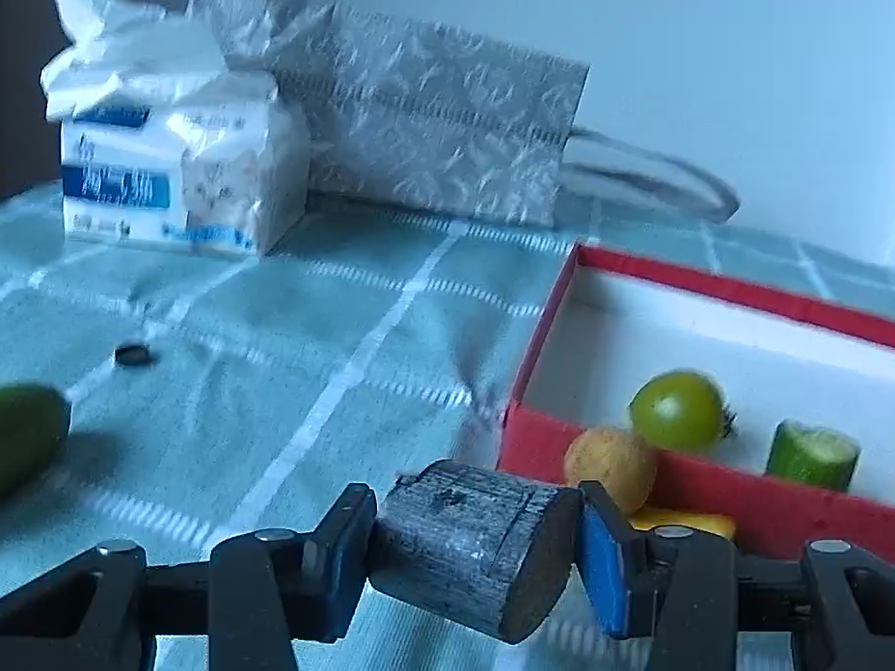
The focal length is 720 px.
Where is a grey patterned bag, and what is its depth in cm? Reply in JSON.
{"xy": [430, 118], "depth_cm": 47.5}
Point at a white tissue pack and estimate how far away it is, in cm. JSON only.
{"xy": [183, 147], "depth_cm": 35.0}
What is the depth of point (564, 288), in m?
0.355
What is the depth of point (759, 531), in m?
0.214
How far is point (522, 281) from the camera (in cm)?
40.9
